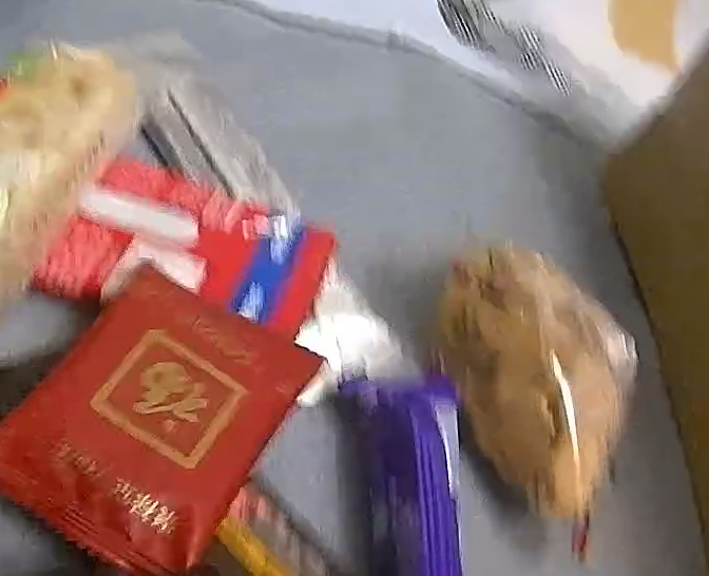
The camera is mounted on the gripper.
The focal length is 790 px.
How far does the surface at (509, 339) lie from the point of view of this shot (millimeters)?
237mm
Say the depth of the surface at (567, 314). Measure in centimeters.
23.9cm
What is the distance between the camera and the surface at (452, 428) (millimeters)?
221mm
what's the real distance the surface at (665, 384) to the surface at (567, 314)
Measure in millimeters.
108mm
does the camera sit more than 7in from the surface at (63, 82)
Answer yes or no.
yes
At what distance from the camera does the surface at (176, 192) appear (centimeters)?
23.9cm
